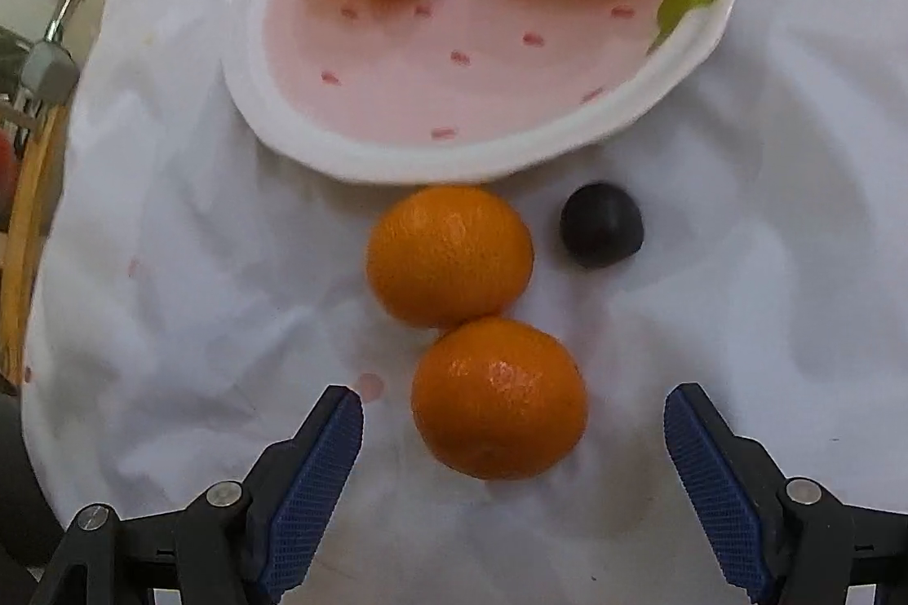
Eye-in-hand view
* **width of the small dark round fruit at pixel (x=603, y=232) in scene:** 2.3 cm
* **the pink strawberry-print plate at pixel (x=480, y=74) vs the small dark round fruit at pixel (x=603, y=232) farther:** the pink strawberry-print plate
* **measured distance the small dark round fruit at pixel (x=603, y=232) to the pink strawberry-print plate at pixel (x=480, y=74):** 7.4 cm
